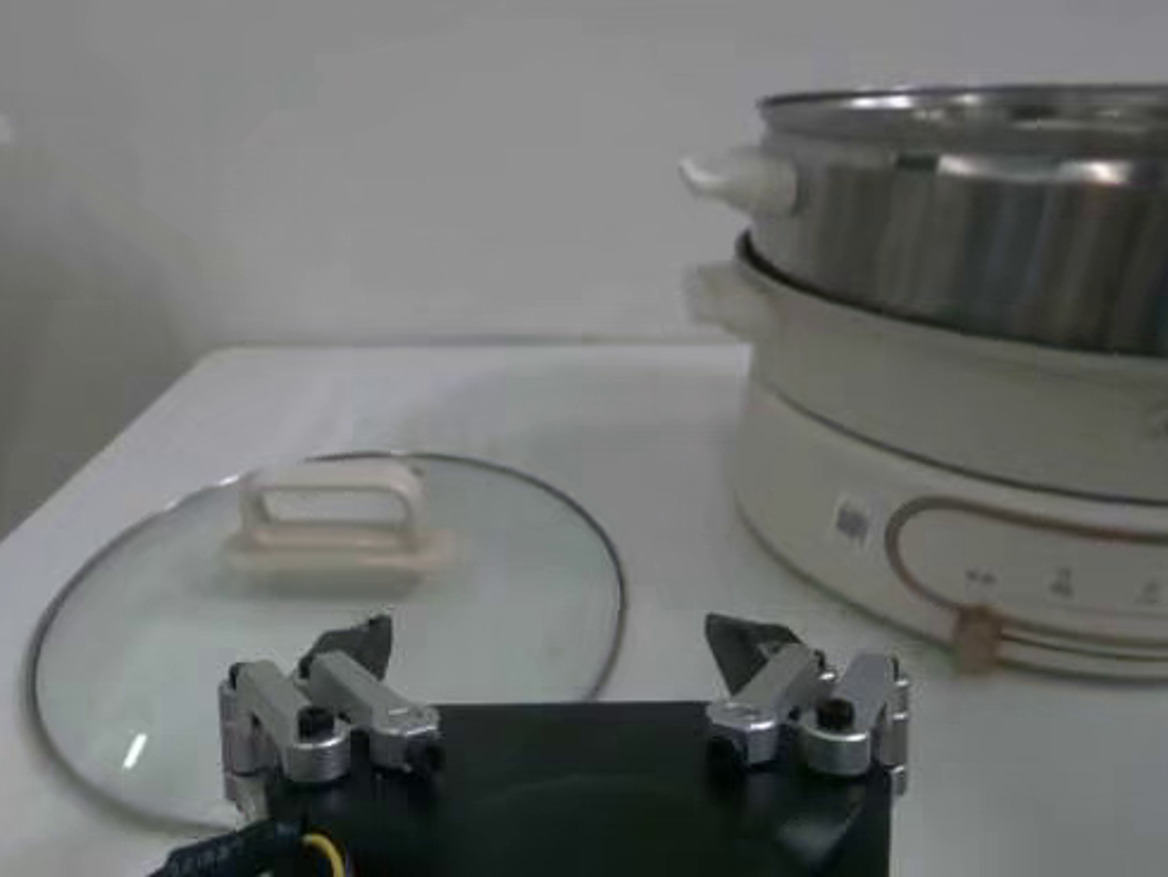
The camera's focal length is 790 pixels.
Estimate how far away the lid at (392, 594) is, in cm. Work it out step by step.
Real span ≈ 28.2 cm
Endpoints: (36, 721), (593, 523)
Apparent span = √((593 − 36)² + (721 − 523)²) = 591 px
Distance from the camera = focal length × real span / apparent span = 790 × 28.2 / 591 = 37.7 cm
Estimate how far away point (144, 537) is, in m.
0.442
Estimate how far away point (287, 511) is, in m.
0.408
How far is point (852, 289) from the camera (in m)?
0.320
